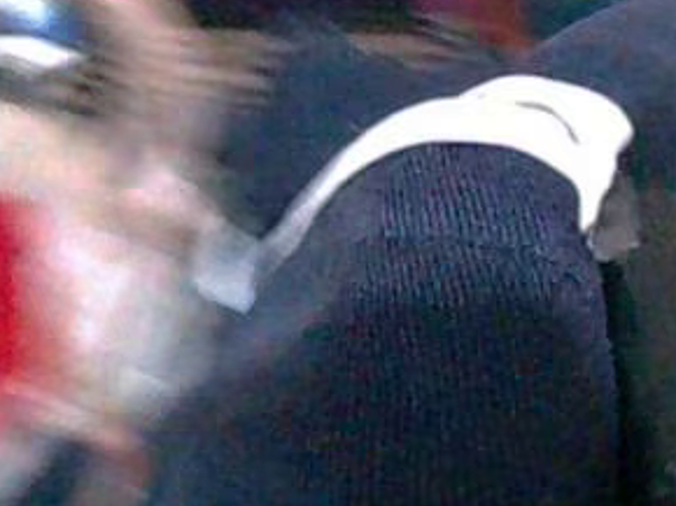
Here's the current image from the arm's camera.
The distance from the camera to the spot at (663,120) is 10.9 cm.
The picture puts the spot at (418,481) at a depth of 6.3 cm.
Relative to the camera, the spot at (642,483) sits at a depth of 6.1 cm.
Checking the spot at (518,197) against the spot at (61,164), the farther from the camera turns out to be the spot at (61,164).
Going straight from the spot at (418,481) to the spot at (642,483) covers 1.5 cm.
